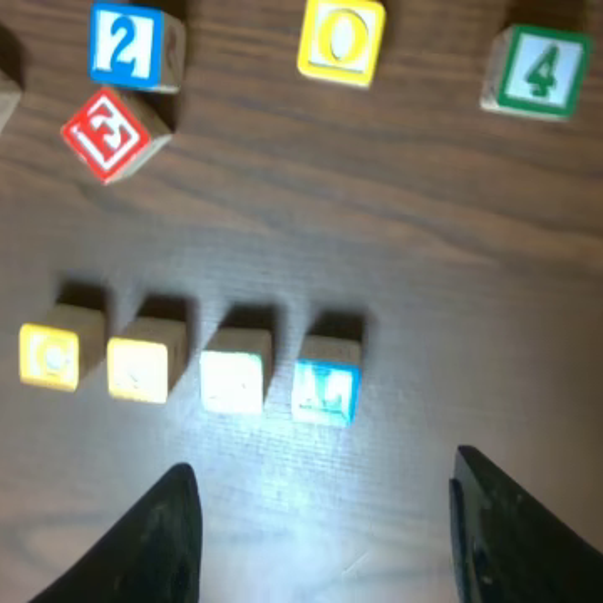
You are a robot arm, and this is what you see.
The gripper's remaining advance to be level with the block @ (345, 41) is 16.0 cm.
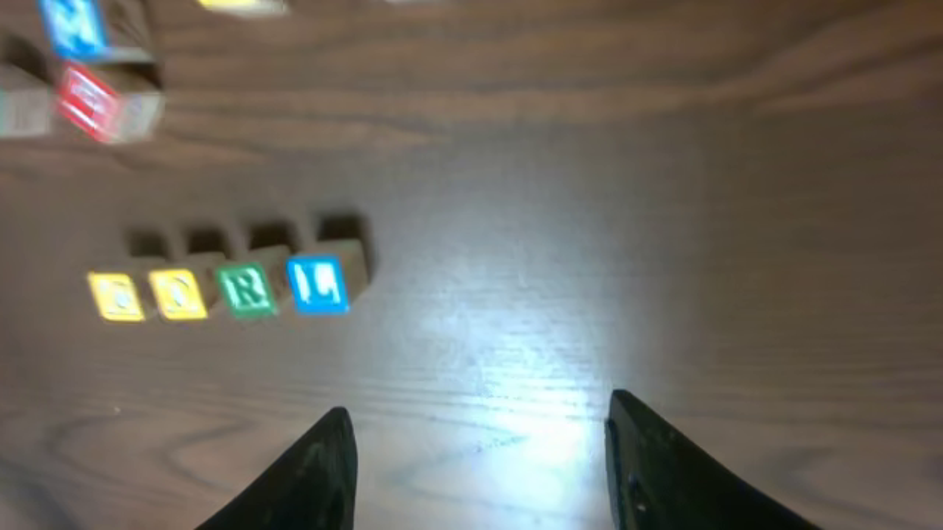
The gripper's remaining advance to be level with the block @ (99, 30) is 18.1 cm.
